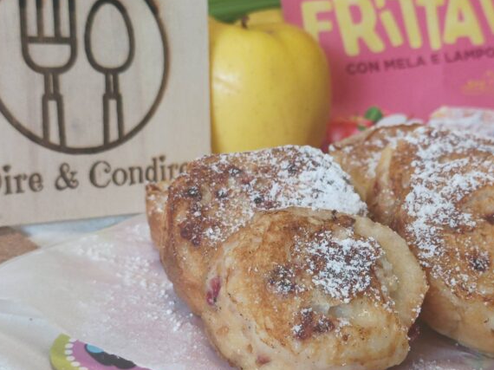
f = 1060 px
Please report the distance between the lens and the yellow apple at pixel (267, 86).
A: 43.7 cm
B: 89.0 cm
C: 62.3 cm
A
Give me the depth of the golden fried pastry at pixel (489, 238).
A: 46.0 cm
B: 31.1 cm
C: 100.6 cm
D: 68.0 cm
B
